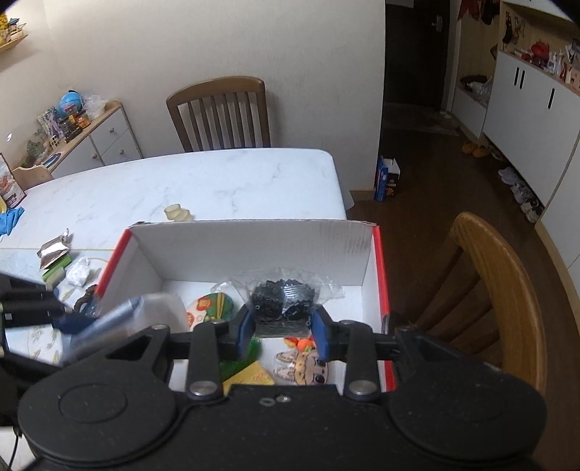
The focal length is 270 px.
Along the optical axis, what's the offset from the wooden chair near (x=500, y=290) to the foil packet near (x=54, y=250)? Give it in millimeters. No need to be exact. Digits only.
88
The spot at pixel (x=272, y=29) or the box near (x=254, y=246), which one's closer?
box near (x=254, y=246)
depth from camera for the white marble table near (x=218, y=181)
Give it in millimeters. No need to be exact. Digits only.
501
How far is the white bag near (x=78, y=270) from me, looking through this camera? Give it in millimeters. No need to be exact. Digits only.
366
